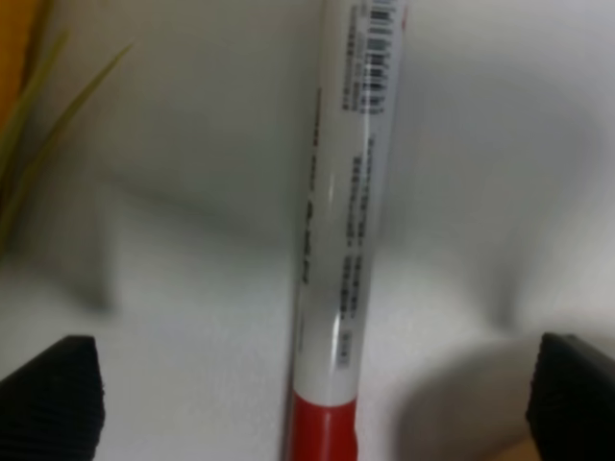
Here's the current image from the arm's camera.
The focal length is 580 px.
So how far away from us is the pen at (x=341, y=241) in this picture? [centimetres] It's 12.2 centimetres away.
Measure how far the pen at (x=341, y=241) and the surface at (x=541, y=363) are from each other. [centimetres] They're about 4.7 centimetres apart.
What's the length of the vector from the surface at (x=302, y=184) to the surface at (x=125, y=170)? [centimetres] That's roughly 3.9 centimetres.
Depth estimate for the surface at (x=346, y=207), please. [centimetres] 12.0 centimetres.
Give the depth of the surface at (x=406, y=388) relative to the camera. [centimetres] It's roughly 14.6 centimetres from the lens.
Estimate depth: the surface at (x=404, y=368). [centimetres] 14.4 centimetres, roughly.
